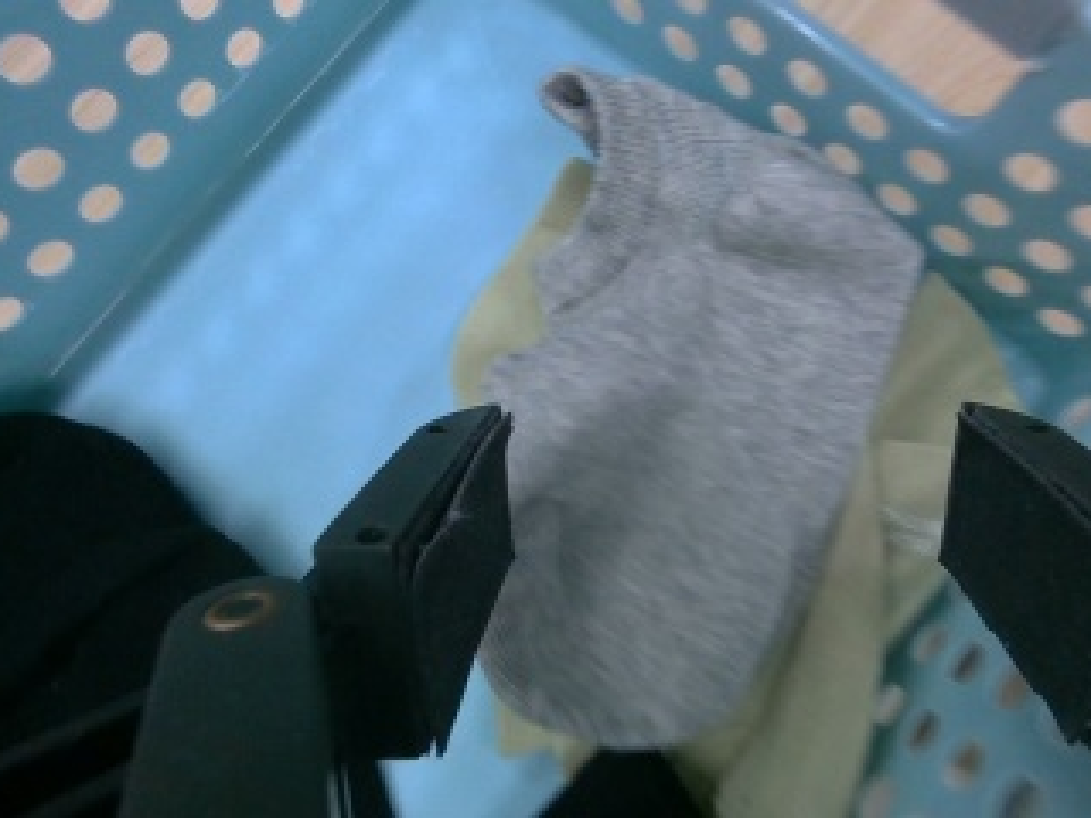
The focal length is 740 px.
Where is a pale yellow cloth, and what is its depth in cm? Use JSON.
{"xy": [775, 765], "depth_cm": 14.4}
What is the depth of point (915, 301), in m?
0.168
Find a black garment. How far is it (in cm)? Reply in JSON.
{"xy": [76, 550], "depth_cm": 14.9}
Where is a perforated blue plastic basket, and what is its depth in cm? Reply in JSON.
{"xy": [243, 175], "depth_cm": 17.5}
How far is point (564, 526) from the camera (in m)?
0.138
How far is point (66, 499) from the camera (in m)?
0.152
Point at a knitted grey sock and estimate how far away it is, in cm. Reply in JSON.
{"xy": [724, 281], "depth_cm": 15.8}
